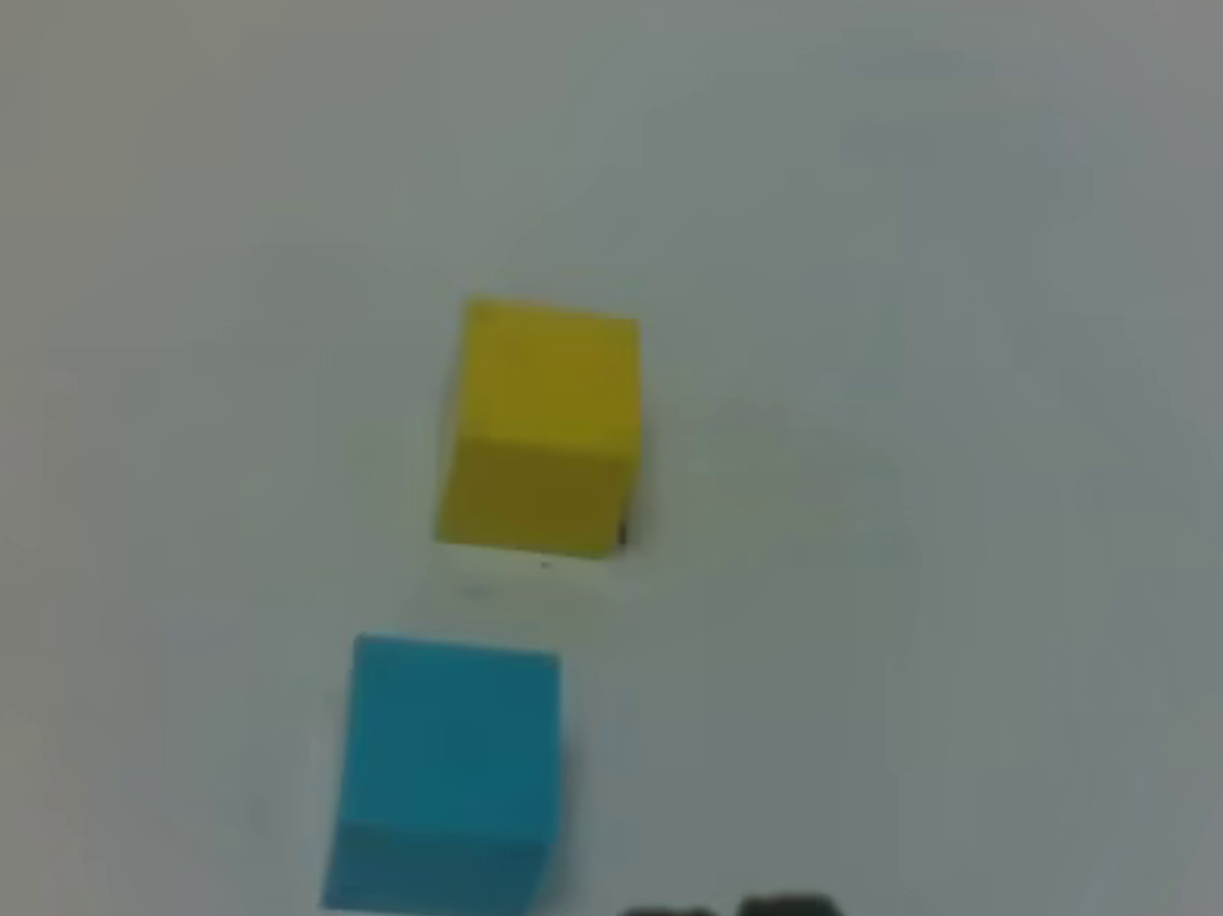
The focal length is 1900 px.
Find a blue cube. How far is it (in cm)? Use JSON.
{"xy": [448, 761], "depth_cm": 35.6}
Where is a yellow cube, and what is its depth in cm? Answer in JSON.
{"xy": [548, 401], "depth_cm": 41.0}
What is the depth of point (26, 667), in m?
0.390
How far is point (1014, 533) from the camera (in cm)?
47.3
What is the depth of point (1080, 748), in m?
0.438
